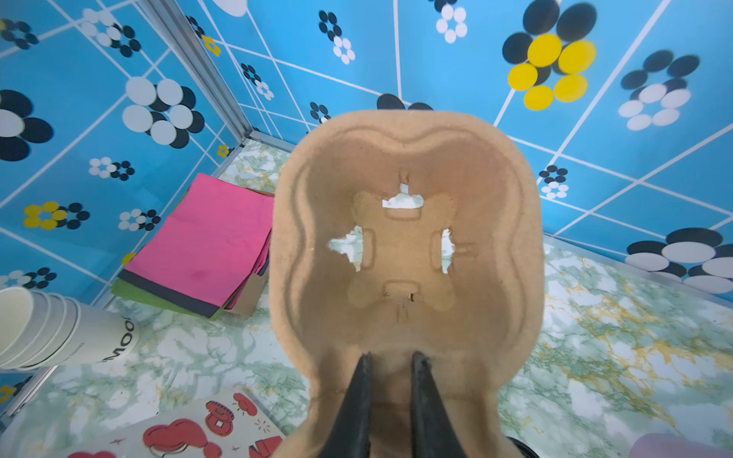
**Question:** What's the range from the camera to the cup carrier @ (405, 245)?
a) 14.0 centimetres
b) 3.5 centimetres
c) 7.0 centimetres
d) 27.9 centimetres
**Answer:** a) 14.0 centimetres

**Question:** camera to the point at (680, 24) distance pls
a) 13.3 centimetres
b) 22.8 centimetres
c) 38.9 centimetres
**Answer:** b) 22.8 centimetres

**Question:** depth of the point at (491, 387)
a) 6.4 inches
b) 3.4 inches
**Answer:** b) 3.4 inches

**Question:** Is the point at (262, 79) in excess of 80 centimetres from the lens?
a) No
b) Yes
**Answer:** a) No

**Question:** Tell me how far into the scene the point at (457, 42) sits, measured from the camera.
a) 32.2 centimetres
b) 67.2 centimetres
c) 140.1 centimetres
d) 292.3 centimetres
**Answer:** a) 32.2 centimetres

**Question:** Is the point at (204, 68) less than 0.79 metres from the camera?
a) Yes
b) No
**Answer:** a) Yes

